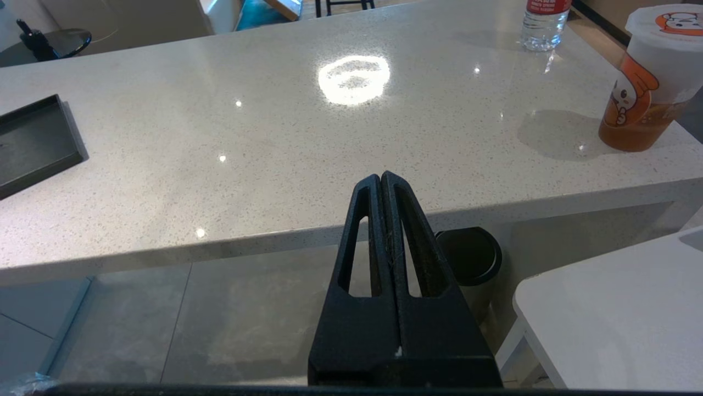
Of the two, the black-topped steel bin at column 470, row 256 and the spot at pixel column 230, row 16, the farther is the spot at pixel column 230, row 16.
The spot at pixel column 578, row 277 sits 44 centimetres from the camera.
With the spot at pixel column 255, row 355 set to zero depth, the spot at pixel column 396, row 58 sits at -50 centimetres.
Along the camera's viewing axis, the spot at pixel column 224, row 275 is 133 centimetres out.
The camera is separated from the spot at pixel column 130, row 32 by 203 centimetres.
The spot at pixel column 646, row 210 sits 47 centimetres from the camera.
